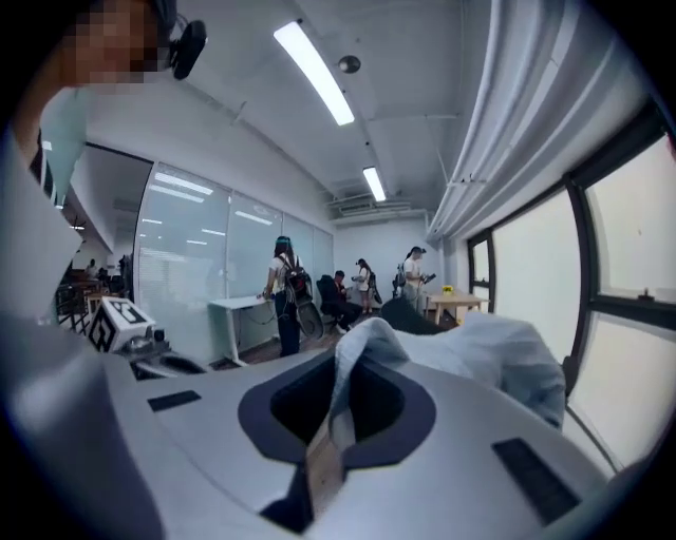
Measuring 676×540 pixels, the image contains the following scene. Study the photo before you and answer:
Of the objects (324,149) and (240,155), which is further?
(324,149)

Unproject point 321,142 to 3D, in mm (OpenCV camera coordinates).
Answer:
(-372, -2234, 2318)

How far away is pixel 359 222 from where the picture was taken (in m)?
4.635

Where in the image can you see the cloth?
(496, 359)

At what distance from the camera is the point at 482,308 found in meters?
2.265

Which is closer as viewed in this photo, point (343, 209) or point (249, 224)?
point (249, 224)

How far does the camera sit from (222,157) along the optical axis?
165.8cm

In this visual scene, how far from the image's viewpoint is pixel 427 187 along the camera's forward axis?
3.386 metres

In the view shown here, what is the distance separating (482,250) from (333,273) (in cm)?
376.9

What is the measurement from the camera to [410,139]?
2.056 meters

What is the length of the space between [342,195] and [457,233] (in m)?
3.021

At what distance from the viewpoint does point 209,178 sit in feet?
5.087

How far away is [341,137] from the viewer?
2.206 m

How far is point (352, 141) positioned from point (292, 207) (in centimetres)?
172.6

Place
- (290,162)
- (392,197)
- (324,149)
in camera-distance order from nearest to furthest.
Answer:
(324,149) → (290,162) → (392,197)

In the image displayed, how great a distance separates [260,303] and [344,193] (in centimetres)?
358.6

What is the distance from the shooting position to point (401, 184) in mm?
3412

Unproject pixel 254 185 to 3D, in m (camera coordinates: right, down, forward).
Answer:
(-1.464, -1.420, 2.237)
